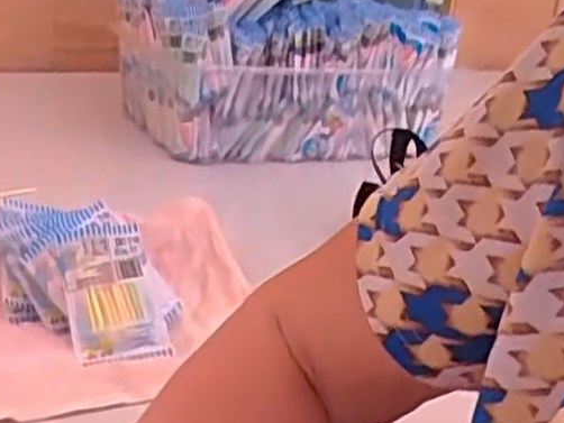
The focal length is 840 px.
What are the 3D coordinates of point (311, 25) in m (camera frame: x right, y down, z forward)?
(0.037, -0.229, 1.032)

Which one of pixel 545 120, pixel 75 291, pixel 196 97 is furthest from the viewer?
pixel 196 97

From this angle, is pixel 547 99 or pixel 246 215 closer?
pixel 547 99

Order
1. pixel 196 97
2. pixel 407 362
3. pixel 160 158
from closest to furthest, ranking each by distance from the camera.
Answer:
pixel 407 362 → pixel 196 97 → pixel 160 158

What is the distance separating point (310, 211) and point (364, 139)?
12.0 cm

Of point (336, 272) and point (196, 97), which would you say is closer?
point (336, 272)

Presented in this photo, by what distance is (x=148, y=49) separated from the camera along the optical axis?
3.645 feet

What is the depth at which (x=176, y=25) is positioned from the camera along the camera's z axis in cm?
95.8

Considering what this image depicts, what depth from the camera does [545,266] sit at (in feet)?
0.849

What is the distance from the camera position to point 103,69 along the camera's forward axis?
66.05 inches

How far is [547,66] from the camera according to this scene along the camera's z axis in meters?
0.277

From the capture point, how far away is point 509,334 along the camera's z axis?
27.5cm

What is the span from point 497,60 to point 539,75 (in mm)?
1805

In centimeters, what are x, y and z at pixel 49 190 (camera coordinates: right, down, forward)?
(-31.9, -3.0, 116.4)

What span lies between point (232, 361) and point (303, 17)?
29.46 inches

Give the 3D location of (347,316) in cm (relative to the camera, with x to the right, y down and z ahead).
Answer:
(2.7, 4.3, 34.9)

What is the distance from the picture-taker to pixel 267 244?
1091 millimetres

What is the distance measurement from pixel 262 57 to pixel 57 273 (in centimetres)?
48.7

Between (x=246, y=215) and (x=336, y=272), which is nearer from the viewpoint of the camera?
(x=336, y=272)

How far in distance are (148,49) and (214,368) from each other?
0.815 meters

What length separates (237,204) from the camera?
1063mm

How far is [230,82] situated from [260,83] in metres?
0.040

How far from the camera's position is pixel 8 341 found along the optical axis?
58.2cm
